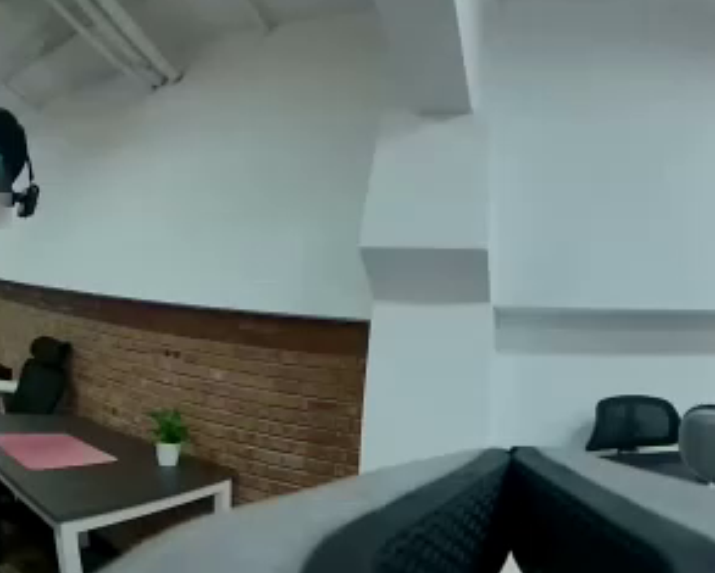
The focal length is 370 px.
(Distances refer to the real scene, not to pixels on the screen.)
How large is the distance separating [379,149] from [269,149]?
2.325 feet

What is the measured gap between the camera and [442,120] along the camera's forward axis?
3.892ft

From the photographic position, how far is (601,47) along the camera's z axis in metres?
1.19

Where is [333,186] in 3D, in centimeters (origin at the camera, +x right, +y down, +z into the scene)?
(-11.0, -40.4, 154.2)

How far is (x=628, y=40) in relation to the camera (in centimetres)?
115.1

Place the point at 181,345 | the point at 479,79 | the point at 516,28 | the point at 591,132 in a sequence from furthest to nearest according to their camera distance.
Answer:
the point at 181,345, the point at 516,28, the point at 479,79, the point at 591,132

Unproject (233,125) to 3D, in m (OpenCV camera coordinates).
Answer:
(-0.672, -0.797, 1.904)

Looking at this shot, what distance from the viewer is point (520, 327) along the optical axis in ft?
4.03

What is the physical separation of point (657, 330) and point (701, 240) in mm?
372

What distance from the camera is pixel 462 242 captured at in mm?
1048

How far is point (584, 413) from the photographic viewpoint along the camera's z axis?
1064 mm

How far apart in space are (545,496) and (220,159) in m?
2.04

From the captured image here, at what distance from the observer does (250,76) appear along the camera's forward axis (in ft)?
6.51

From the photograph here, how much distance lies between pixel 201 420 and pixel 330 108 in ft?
4.97

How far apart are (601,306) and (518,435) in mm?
546

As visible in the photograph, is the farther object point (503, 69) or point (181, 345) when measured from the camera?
point (181, 345)

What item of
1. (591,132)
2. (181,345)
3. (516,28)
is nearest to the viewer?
(591,132)

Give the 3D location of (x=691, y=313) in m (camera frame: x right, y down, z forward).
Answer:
(1.052, 0.103, 0.852)

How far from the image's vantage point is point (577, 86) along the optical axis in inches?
46.76

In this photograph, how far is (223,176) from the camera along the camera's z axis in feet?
5.97

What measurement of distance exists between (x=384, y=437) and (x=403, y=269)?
0.54m

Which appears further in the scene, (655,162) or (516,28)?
(516,28)
